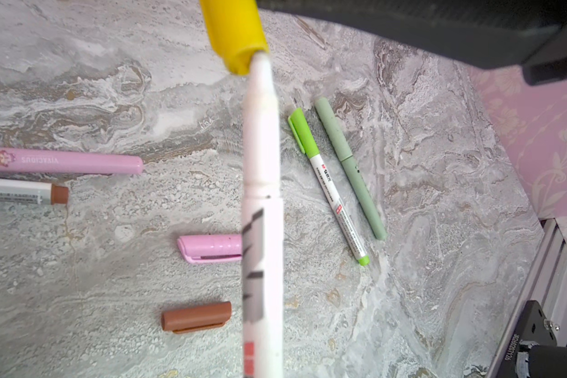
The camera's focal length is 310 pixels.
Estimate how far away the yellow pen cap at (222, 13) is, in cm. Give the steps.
Physical size ≈ 1.2 cm
Edge pixels: (204, 18), (256, 4)
Size in the image = √((256 − 204)² + (18 − 4)²) = 54 px
Depth = focal length × physical size / size in the image = 310 × 1.2 / 54 = 6.9 cm
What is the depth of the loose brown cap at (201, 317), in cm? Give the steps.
Physical size ≈ 4.2 cm
Edge pixels: (161, 323), (231, 313)
Size in the image = √((231 − 161)² + (323 − 313)²) = 71 px
Depth = focal length × physical size / size in the image = 310 × 4.2 / 71 = 18.3 cm
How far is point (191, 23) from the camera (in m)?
0.243
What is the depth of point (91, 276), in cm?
17.2
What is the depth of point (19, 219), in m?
0.161
